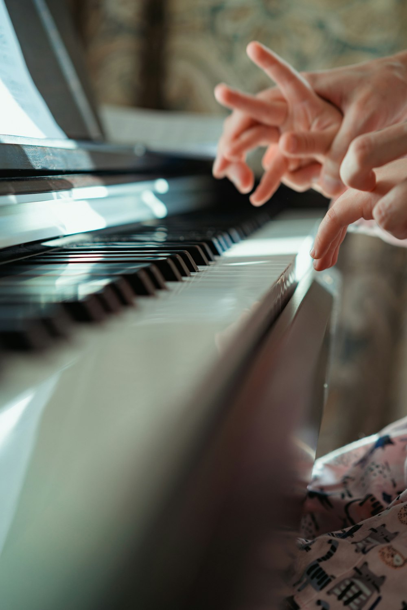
How long is the black piano key at (157, 262) at its longest point? Use mm. Digits only. -> 85
